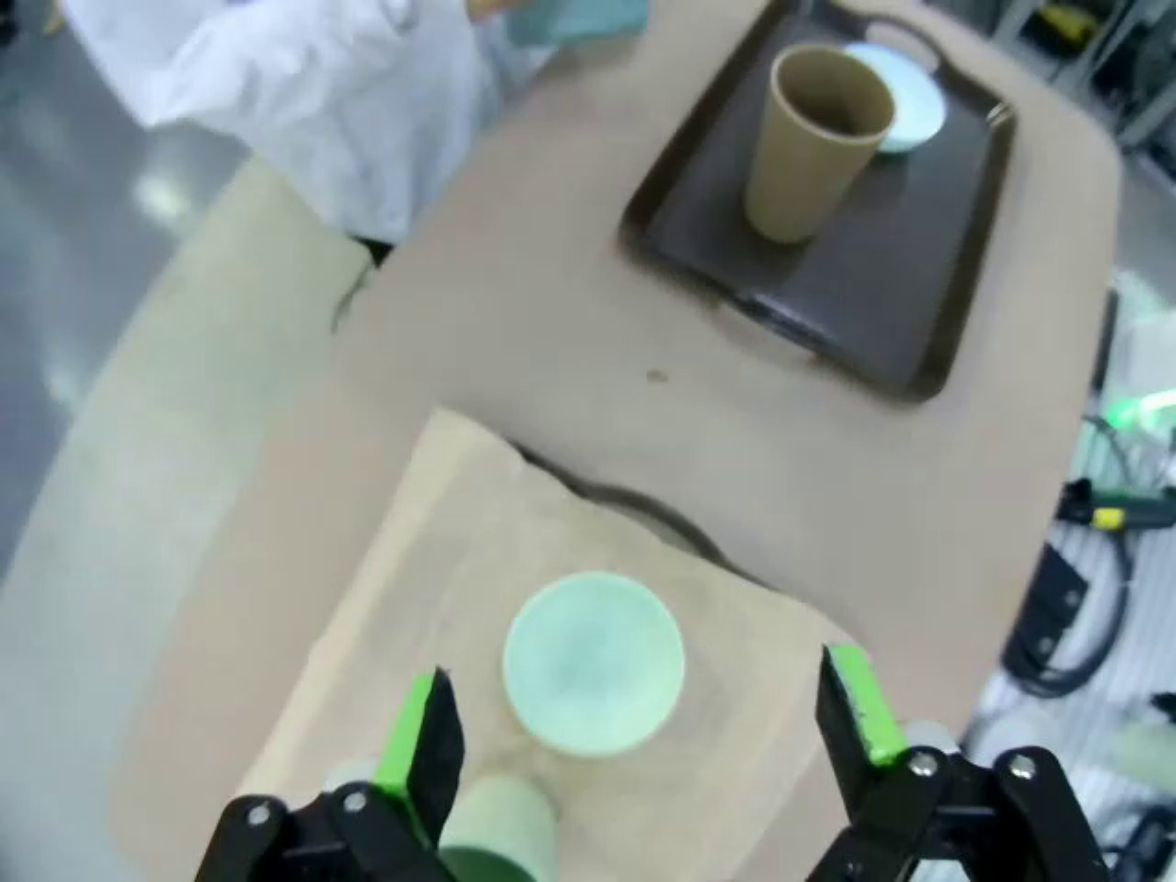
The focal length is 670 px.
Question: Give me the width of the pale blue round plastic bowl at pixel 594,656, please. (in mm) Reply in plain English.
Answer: 114 mm

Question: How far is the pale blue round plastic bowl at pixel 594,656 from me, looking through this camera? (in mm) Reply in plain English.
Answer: It's 408 mm away.

